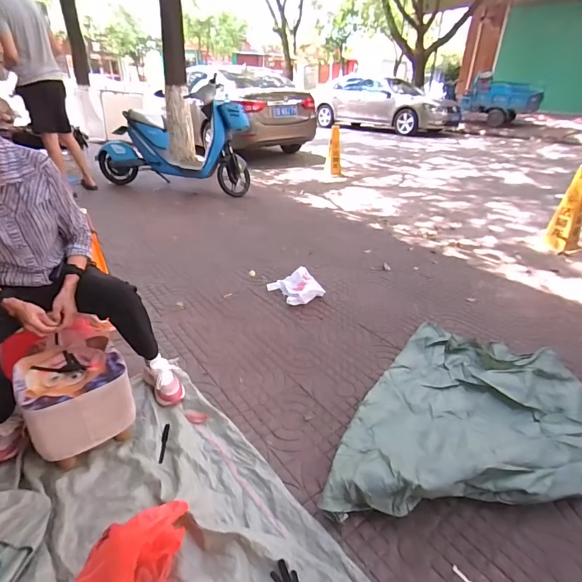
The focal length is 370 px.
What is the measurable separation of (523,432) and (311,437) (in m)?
0.65

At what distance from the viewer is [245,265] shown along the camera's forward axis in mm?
2134

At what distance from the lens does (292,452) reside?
1.09 metres

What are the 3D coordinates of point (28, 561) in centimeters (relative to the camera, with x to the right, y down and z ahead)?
(-55.3, 57.1, 79.2)

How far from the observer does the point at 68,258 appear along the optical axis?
116.7 centimetres

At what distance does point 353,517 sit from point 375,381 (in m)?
0.51

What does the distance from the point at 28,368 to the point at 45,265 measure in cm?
30.8

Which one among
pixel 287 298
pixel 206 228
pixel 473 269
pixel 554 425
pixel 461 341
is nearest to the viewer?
pixel 554 425

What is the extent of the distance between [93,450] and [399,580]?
2.785ft

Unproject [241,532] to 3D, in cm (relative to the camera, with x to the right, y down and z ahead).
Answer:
(-11.6, 57.2, 88.2)

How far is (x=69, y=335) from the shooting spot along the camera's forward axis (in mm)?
1188

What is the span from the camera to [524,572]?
0.85 metres

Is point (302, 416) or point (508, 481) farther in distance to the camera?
point (302, 416)

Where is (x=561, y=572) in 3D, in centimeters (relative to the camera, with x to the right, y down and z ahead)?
(61.3, 63.9, 83.7)

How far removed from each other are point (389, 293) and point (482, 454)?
1022 millimetres

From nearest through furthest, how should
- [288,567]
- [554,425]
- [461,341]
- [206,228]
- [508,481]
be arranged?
1. [288,567]
2. [508,481]
3. [554,425]
4. [461,341]
5. [206,228]

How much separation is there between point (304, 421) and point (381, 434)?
0.25 metres

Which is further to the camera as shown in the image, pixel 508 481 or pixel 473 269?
pixel 473 269

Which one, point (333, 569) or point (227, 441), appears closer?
point (333, 569)

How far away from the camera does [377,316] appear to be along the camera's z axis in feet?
5.65

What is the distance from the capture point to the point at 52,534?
0.85 m

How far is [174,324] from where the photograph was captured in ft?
5.25

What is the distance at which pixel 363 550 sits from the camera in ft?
2.85
